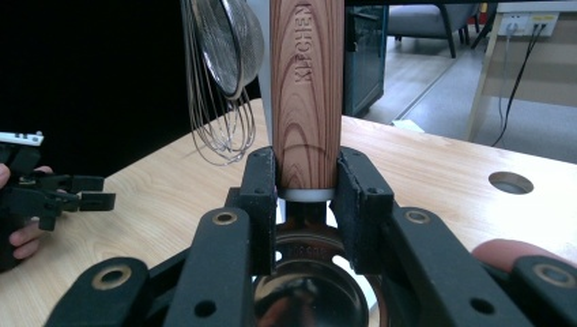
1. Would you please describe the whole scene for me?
A black gripper is holding an upright item with a wood-grain surface above a light wooden table. A wire whisk and a mesh strainer hang nearby, and part of another black device is visible on the left with a person's fingers. In the background there are a chair, a dark cabinet and a wall socket with cables plugged in.
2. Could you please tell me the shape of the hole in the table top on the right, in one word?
Round
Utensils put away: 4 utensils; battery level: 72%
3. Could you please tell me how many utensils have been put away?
4 utensils
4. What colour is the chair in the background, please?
Dark grey
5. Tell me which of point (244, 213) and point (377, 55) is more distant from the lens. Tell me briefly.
When point (244, 213) and point (377, 55) are compared by camera distance, the farther is point (377, 55).
